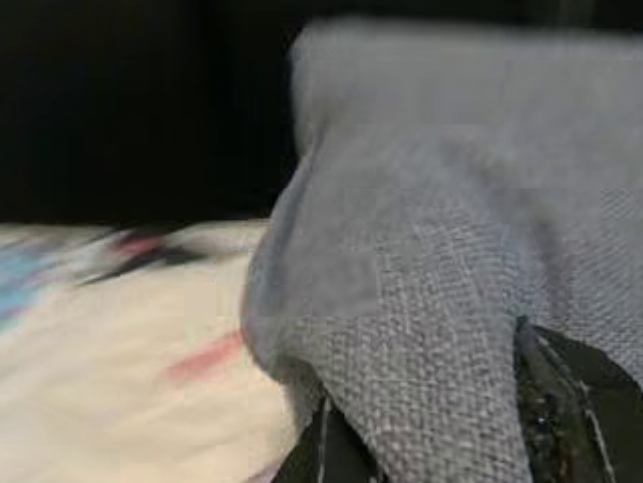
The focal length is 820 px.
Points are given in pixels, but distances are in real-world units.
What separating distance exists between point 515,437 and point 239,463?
1.677 feet

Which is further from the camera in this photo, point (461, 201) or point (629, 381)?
point (461, 201)

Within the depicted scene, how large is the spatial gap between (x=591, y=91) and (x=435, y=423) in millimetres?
136

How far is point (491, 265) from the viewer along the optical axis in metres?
0.101

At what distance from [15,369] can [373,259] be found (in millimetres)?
651

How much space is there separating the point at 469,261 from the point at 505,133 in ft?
0.232

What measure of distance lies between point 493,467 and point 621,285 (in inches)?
2.36

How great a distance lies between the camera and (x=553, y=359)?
0.277ft

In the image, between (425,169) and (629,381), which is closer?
(629,381)

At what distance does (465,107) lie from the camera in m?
0.185

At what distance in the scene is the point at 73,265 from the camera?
83.3 cm

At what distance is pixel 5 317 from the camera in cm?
76.5

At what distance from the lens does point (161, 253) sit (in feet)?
2.750

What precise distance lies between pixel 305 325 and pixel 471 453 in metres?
0.030

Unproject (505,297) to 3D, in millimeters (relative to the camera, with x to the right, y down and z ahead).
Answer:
(22, 7, 96)

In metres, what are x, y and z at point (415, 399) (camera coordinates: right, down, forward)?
(0.009, 0.015, 0.076)

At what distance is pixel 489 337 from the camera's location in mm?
85

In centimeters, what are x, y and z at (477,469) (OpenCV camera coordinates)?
(1.4, 2.0, 6.9)

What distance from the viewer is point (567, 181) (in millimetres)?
144

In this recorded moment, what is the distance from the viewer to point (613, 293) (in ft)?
0.389
